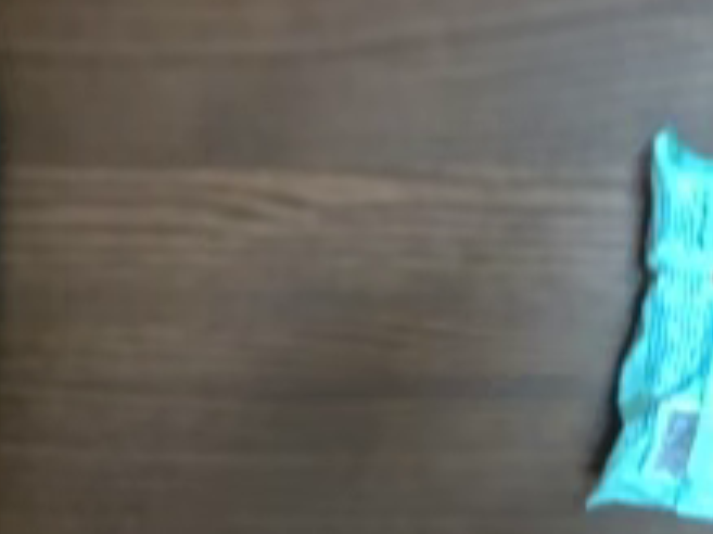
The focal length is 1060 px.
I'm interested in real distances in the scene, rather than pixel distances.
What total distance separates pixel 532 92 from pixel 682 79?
5.3 cm

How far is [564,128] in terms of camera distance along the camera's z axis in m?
0.368

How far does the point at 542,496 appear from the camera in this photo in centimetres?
36.6

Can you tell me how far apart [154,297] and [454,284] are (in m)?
0.104

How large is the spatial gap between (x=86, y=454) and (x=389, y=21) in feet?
0.602

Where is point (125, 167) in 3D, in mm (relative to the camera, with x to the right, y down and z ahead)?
(-77, -34, 399)

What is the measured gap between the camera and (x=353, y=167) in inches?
15.07

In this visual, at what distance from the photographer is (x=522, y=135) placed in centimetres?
37.1

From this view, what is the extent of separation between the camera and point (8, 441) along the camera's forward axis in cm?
40.4

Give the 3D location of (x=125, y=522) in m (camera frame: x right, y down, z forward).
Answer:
(-0.077, 0.089, 0.395)

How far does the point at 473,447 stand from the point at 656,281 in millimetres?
88

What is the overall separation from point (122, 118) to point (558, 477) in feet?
0.645

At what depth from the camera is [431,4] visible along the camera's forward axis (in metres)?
0.379

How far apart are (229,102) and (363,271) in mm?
75

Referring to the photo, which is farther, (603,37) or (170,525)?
(170,525)

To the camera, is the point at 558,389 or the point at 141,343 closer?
the point at 558,389

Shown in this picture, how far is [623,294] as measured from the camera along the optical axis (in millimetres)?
362

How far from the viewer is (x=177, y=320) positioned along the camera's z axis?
394 mm

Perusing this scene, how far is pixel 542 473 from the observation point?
36.7cm

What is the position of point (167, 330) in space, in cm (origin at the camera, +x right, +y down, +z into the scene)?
(-6.2, 2.2, 39.4)

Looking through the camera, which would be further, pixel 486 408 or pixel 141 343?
pixel 141 343
